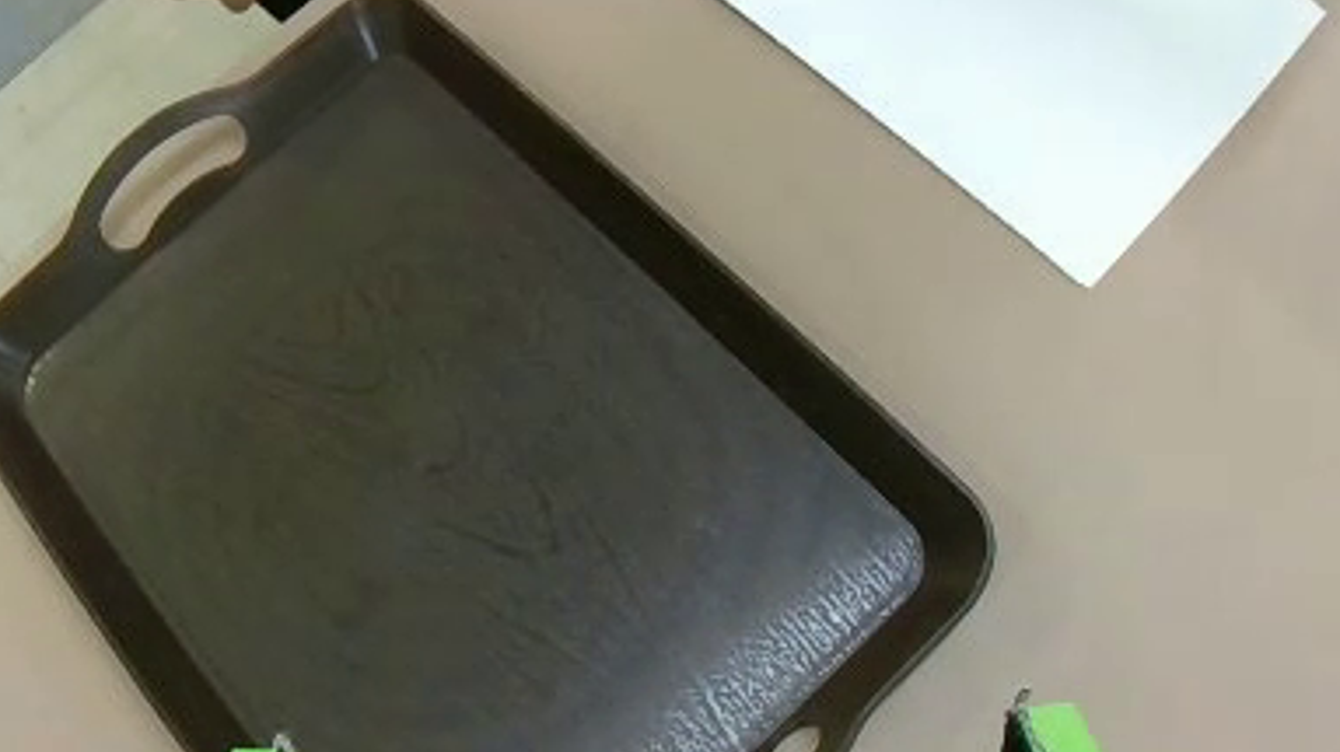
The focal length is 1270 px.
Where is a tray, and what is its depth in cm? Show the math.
Pixel: (418, 463)
Edges: (190, 751), (697, 244)
Apparent size = sqrt((697 - 190)**2 + (751 - 244)**2) = 717 px
Physical size ~ 29.1 cm
Distance = focal length * physical size / apparent size = 1270 * 29.1 / 717 = 51.5 cm
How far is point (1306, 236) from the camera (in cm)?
50.4
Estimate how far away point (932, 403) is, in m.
0.503
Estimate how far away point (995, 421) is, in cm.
49.7
